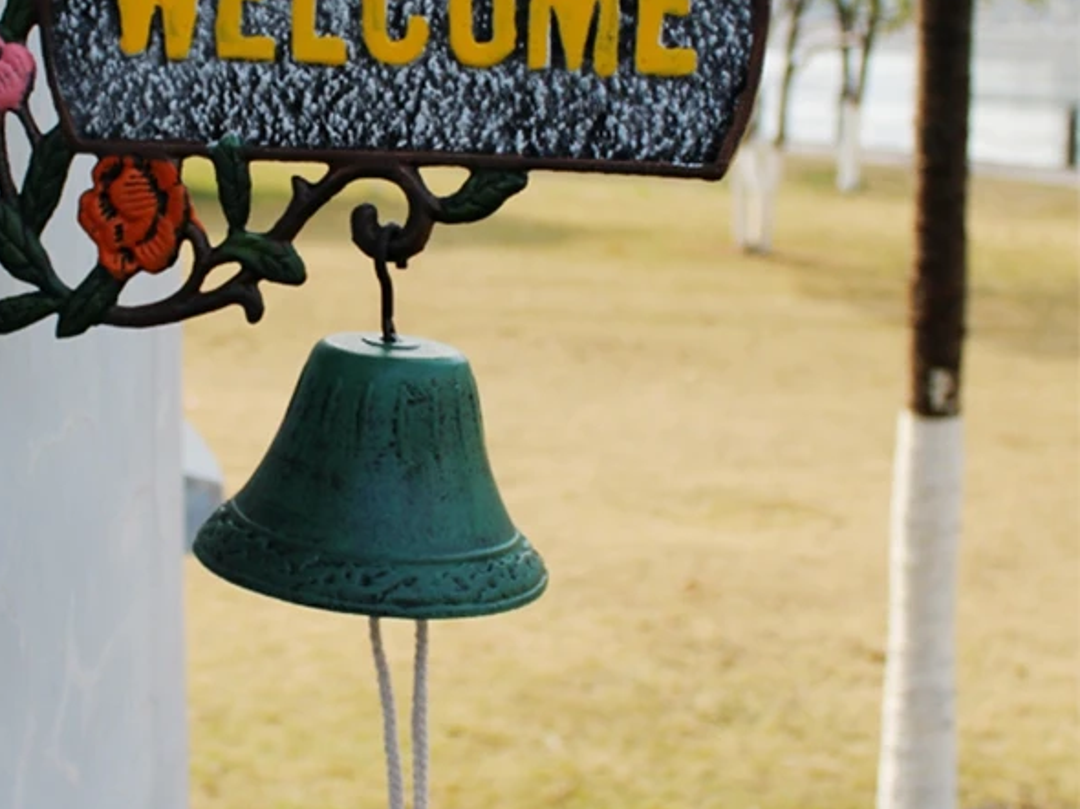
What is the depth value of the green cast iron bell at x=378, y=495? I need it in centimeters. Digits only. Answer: 67.7
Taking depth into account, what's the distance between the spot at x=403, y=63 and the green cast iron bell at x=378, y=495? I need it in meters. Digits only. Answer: 0.121
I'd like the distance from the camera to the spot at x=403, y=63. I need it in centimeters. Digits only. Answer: 62.7
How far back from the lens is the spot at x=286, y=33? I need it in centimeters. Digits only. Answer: 62.9
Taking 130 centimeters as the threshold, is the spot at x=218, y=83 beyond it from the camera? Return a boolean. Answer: false
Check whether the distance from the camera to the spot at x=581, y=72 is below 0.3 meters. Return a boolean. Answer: false
